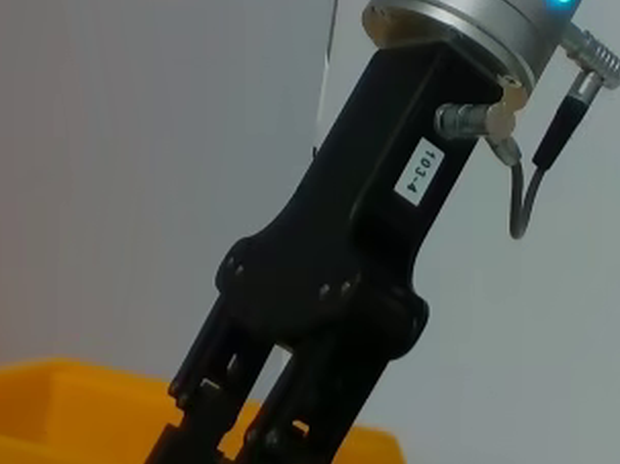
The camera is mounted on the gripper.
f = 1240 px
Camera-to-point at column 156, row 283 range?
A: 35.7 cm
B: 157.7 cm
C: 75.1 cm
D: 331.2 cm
C: 75.1 cm
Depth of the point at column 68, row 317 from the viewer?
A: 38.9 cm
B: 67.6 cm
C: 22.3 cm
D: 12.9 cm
B: 67.6 cm
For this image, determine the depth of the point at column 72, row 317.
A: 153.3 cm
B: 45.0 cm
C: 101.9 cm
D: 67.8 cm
D: 67.8 cm
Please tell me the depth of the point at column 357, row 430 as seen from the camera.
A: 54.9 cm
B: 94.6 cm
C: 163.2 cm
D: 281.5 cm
A: 54.9 cm
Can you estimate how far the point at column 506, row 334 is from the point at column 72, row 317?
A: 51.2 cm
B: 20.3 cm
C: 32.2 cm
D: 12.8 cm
C: 32.2 cm
